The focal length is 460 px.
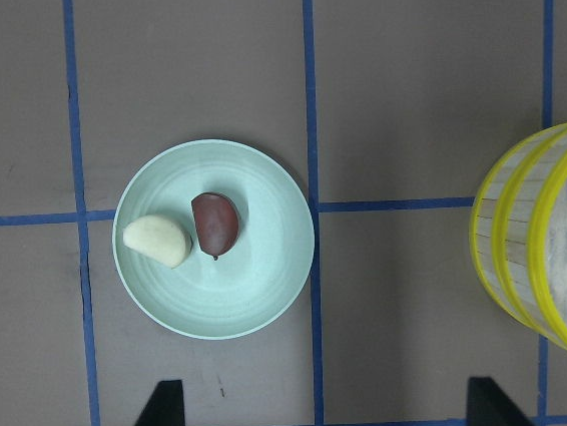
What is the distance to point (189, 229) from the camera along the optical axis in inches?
19.15

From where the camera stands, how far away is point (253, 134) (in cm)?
48.3

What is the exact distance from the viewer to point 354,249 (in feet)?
1.605

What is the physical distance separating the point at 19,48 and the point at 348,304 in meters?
0.433

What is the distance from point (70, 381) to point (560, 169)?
0.519 metres

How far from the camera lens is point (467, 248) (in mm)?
488

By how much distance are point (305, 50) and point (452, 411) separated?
415 millimetres

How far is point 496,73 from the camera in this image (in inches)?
18.78

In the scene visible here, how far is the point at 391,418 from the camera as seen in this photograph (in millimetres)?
500

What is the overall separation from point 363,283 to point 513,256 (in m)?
0.151

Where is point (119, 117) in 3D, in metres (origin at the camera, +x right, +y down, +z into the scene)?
(-0.170, -0.099, 0.484)

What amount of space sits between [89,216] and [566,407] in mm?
553

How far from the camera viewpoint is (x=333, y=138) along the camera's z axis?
0.482 meters

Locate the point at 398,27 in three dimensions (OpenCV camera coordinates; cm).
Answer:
(11.7, -18.9, 47.5)

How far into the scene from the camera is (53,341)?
1.638 ft

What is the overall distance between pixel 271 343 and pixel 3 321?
0.290 meters

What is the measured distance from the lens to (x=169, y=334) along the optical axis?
498 millimetres

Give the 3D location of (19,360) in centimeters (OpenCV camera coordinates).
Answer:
(-28.6, 16.0, 50.1)
